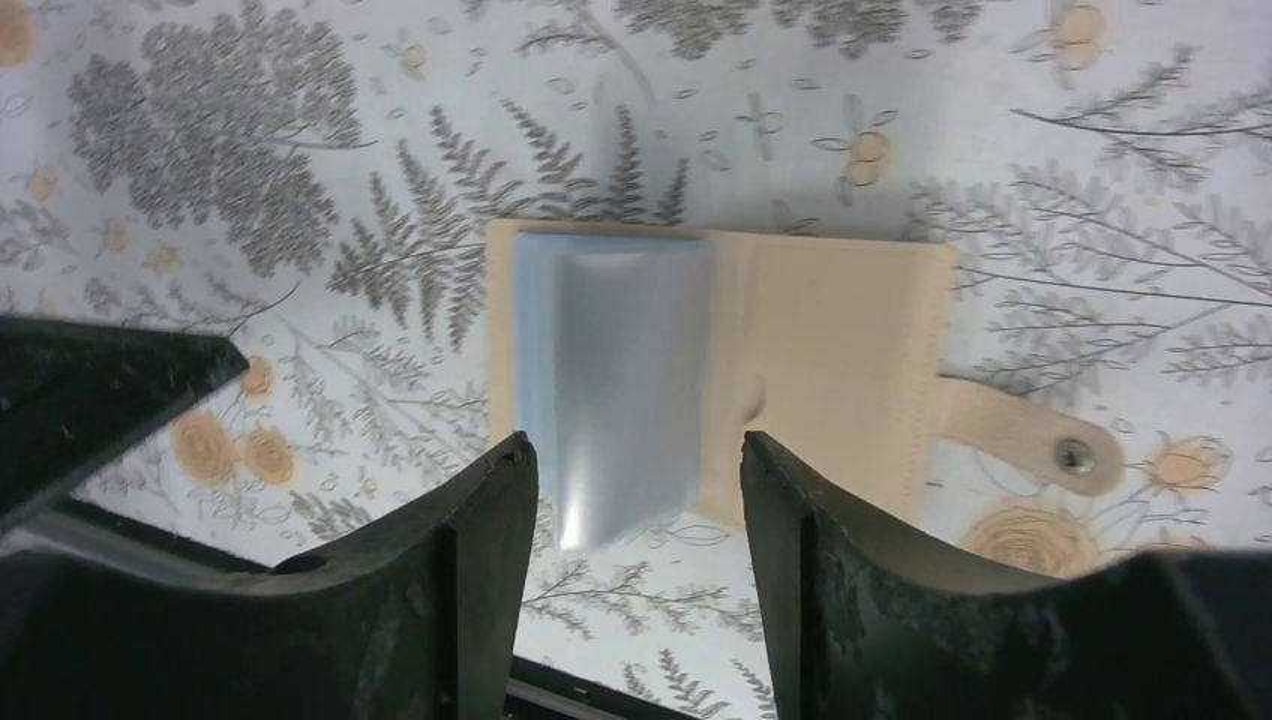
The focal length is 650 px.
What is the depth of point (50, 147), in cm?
29.5
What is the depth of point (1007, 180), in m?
0.191
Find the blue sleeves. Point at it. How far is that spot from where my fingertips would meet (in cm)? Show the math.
Where the fingertips would meet: pixel (638, 447), depth ≈ 14.9 cm
Blue sleeves: pixel (633, 441), depth ≈ 22.9 cm
Forward = object depth − fingertip depth = 22.9 − 14.9 = 8.0 cm
Right of the fingertips ≈ -0.2 cm
Down from the fingertips ≈ 0.8 cm
Distance = √(forward² + right² + down²) = √(8.0² + (-0.2)² + 0.8²) = 8.0 cm
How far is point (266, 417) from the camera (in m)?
0.297
